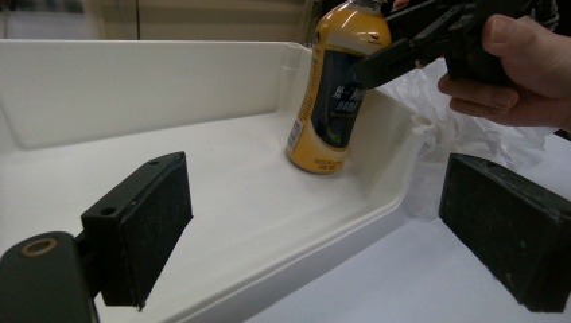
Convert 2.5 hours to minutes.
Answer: 2.5 hours is 150 minutes.
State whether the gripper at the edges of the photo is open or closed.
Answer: It's open.
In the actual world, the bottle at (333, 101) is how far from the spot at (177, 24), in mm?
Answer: approx. 1527mm
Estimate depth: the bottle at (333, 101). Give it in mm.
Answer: approx. 238mm
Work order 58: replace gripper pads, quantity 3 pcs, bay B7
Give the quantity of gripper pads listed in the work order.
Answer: 3 pcs
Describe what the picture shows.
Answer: A hand-held black gripper is at a yellow bottle with a dark label in a white plastic tray, with clear crumpled plastic nearby and another gripper's open jaws in the foreground.
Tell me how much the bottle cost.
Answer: I can't tell the bottle's price from the photo.
